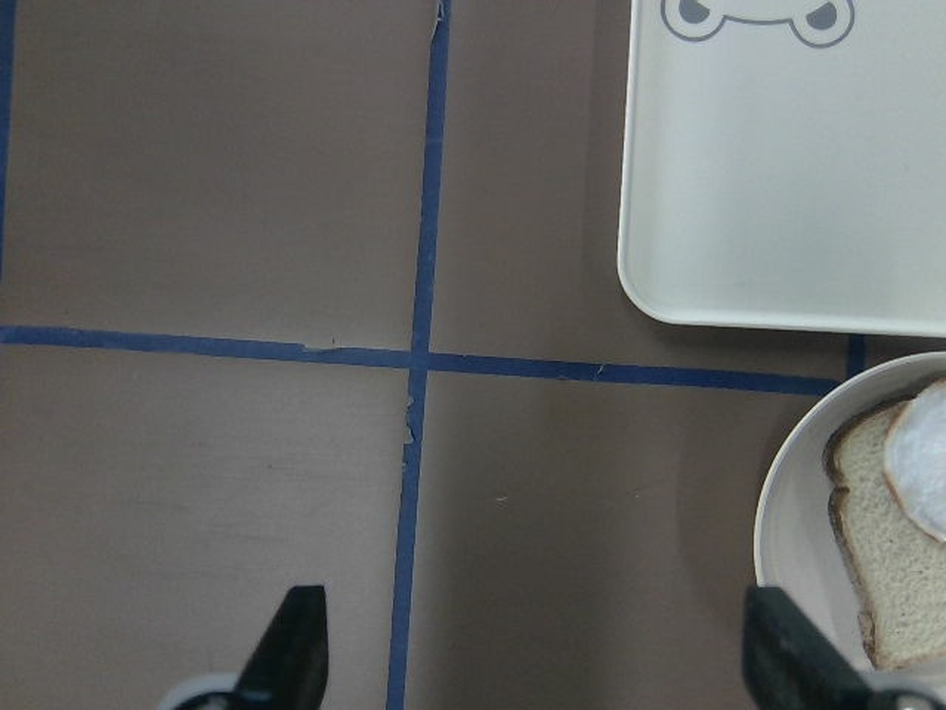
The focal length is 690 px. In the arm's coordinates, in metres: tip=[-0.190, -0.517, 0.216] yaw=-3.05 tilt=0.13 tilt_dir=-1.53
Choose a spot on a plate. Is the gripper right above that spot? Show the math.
Plate: at (800, 561)
Where the gripper would land: (500, 468)
Gap right in the image ≈ 0.162 m
Gap up in the image ≈ -0.053 m
Image right, in the arm's axes = (cos(yaw), sin(yaw)) = (cos(-3.05), sin(-3.05)) = (-0.996, -0.091)
Image up, in the arm's axes = (-sin(yaw), cos(yaw)) = (0.091, -0.996)
Move = gap right · image right + gap up · image up = 0.162 · (-0.996, -0.091) + (-0.053) · (0.091, -0.996) = (-0.166, 0.038) m
Target = tip + move = (-0.190, -0.517) + (-0.166, 0.038) = (-0.356, -0.479) m
Length of the move = √((-0.166)² + 0.038²) = 0.170 m
Lined up (within 0.02 m)? 0.170 ≥ 0.02, so no
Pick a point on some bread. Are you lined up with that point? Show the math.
Bread: at (895, 562)
Where the gripper would land: (500, 468)
Gap right in the image ≈ 0.205 m
Gap up in the image ≈ -0.051 m
Image right, in the arm's axes = (cos(yaw), sin(yaw)) = (cos(-3.05), sin(-3.05)) = (-0.996, -0.091)
Image up, in the arm's axes = (-sin(yaw), cos(yaw)) = (0.091, -0.996)
Move = gap right · image right + gap up · image up = 0.205 · (-0.996, -0.091) + (-0.051) · (0.091, -0.996) = (-0.209, 0.032) m
Target = tip + move = (-0.190, -0.517) + (-0.209, 0.032) = (-0.399, -0.485) m
Length of the move = √((-0.209)² + 0.032²) = 0.211 m
Lined up (within 0.02 m)? 0.211 ≥ 0.02, so no
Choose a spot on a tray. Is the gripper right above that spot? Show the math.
Tray: at (784, 185)
Where the gripper would land: (500, 468)
Gap right in the image ≈ 0.157 m
Gap up in the image ≈ 0.152 m
Image right, in the arm's axes = (cos(yaw), sin(yaw)) = (cos(-3.05), sin(-3.05)) = (-0.996, -0.091)
Image up, in the arm's axes = (-sin(yaw), cos(yaw)) = (0.091, -0.996)
Move = gap right · image right + gap up · image up = 0.157 · (-0.996, -0.091) + 0.152 · (0.091, -0.996) = (-0.143, -0.166) m
Target = tip + move = (-0.190, -0.517) + (-0.143, -0.166) = (-0.333, -0.683) m
Length of the move = √((-0.143)² + (-0.166)²) = 0.219 m
Lined up (within 0.02 m)? 0.219 ≥ 0.02, so no
